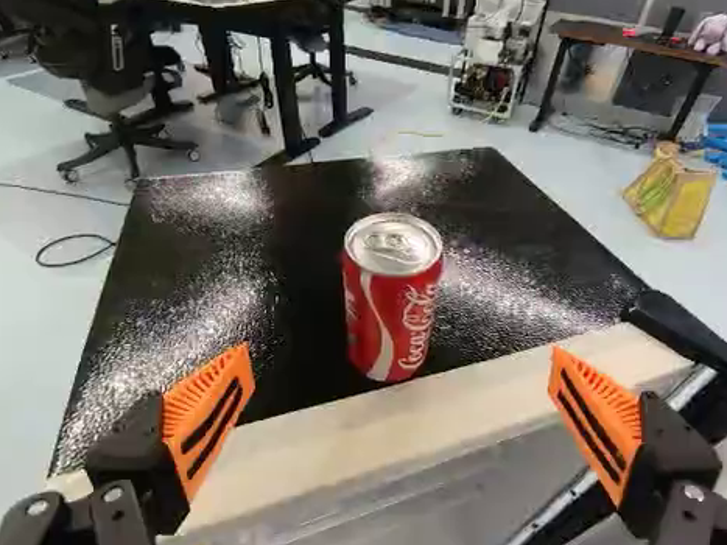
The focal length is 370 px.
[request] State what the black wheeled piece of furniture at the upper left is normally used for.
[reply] sitting on
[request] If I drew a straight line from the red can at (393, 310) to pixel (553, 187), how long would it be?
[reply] About 220.4 centimeters.
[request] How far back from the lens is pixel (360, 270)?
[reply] Depth: 20.0 centimeters.
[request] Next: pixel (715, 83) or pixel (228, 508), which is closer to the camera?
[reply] Going with pixel (228, 508).
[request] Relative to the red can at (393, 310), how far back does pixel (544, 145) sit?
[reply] Pixel (544, 145) sits 224.8 centimeters further back.
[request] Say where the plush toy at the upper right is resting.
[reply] The plush toy is on a table with a brown top.
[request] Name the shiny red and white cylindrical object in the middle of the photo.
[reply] a Coca-Cola can
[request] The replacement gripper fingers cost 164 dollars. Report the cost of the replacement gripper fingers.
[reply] The replacement gripper fingers cost 164 dollars.
